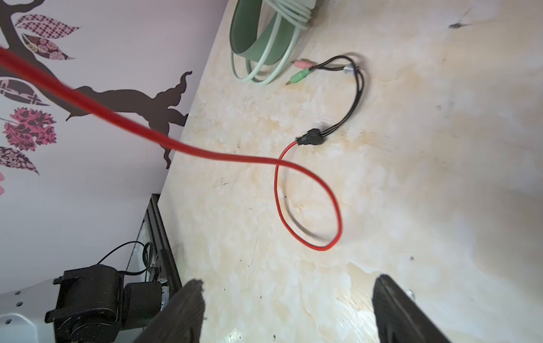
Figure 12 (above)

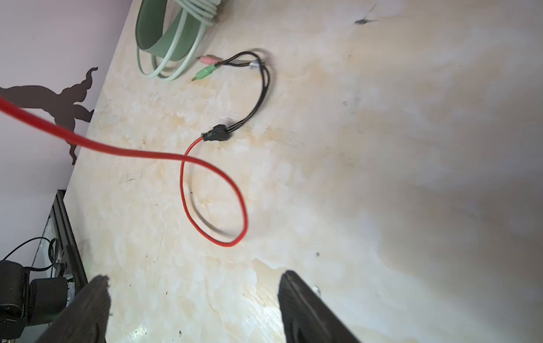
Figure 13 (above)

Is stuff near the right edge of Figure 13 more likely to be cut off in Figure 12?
yes
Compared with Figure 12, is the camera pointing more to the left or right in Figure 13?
right
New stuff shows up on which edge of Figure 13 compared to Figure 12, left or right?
right
